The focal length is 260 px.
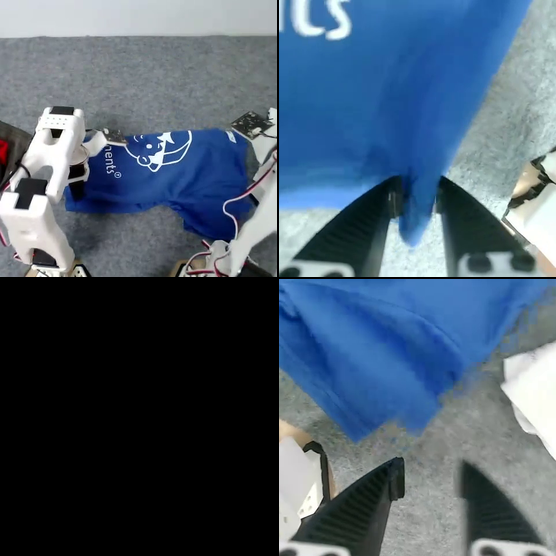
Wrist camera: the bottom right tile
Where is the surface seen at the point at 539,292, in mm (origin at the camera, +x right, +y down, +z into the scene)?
(85, -87, 184)

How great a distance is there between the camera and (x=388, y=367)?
201mm

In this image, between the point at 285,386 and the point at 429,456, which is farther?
the point at 429,456

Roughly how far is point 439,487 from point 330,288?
18.8 centimetres

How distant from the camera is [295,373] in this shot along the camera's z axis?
0.653ft

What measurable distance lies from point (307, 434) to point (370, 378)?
0.08 meters

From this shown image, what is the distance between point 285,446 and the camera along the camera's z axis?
189mm

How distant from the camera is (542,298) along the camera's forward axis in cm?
18.6

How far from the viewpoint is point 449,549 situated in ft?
0.95

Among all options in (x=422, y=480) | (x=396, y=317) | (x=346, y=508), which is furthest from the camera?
(x=422, y=480)

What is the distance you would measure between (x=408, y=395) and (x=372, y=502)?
0.12 metres

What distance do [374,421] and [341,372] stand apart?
0.155ft

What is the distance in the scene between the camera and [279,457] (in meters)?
0.18

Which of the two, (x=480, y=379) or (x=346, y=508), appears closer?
(x=346, y=508)

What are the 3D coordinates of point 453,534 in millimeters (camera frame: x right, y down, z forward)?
(39, 124, 280)

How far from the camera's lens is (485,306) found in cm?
18.8

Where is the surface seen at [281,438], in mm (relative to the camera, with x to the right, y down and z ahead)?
(-118, 18, 232)

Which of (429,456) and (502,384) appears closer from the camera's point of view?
(502,384)

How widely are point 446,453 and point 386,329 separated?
0.12 metres

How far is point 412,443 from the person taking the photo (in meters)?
0.23

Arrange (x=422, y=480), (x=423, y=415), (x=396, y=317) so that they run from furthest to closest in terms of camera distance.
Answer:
1. (x=422, y=480)
2. (x=423, y=415)
3. (x=396, y=317)

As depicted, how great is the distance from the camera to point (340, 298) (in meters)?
0.18

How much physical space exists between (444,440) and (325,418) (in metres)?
0.10
